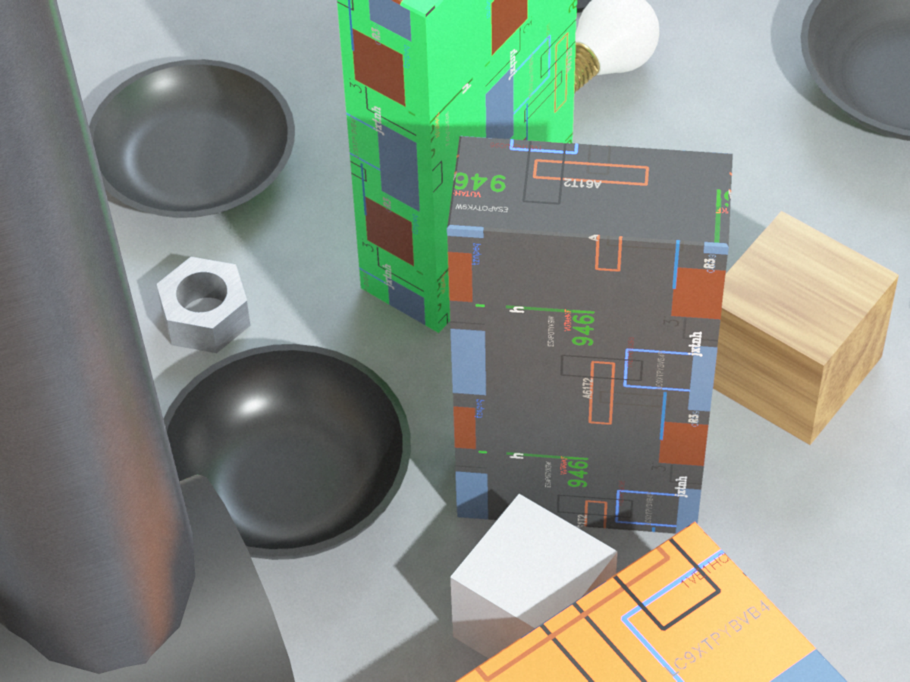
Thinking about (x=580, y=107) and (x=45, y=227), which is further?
(x=580, y=107)

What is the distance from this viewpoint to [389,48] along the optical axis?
85.5 centimetres

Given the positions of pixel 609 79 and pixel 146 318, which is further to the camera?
pixel 609 79

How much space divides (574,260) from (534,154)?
1.51 inches

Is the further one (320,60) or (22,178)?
(320,60)

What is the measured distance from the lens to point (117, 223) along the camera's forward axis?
101.0cm

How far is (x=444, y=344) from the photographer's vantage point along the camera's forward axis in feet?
3.184

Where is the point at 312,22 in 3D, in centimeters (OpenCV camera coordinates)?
(-6.2, -13.9, 107.6)

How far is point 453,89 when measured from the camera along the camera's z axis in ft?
2.872

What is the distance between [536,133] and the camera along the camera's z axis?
0.958m

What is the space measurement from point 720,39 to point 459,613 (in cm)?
31.7

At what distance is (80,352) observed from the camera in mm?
582

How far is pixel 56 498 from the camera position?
1.994ft

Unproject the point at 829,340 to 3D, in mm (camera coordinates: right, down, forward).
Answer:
(137, 0, 904)

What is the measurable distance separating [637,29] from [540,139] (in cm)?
9.3

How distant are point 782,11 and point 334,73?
197 mm

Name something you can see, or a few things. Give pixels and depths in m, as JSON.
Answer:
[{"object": "bowl", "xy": [293, 445], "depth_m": 0.939}]

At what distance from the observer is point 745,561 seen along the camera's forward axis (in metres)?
0.909
